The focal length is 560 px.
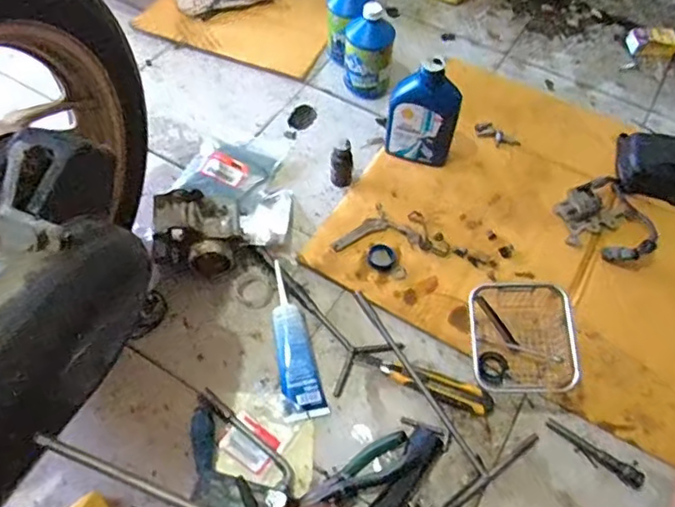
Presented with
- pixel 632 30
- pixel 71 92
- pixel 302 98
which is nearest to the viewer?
pixel 71 92

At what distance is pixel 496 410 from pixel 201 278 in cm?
47.8

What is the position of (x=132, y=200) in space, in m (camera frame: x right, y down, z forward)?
(-0.303, -0.078, 0.823)

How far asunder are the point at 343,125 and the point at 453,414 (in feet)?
1.88

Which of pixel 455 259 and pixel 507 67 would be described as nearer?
pixel 455 259

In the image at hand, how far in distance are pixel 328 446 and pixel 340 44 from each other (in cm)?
75.4

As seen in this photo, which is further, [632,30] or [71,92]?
[632,30]

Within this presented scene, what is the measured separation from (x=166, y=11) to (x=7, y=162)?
0.87 meters

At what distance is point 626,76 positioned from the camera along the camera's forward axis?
121.7 centimetres

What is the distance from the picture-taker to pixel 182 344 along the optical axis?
82.5cm

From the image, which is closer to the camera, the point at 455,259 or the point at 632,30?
the point at 455,259

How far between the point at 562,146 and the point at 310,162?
48.2 cm

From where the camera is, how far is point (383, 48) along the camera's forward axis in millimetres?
1015

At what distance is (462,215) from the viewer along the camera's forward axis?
3.123 feet

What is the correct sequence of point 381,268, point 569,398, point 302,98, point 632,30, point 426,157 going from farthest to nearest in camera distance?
point 632,30 > point 302,98 > point 426,157 > point 381,268 > point 569,398

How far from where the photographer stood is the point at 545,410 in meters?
0.78

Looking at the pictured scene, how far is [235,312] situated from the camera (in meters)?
0.84

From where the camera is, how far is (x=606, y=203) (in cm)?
96.6

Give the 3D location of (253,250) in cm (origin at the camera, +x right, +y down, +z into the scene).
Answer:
(-13.4, -0.5, 89.0)

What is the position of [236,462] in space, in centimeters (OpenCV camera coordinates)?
(-13.2, 27.2, 72.5)

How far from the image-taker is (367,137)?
104.6 centimetres

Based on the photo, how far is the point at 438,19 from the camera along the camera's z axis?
1.34 metres

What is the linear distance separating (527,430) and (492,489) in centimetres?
9.3
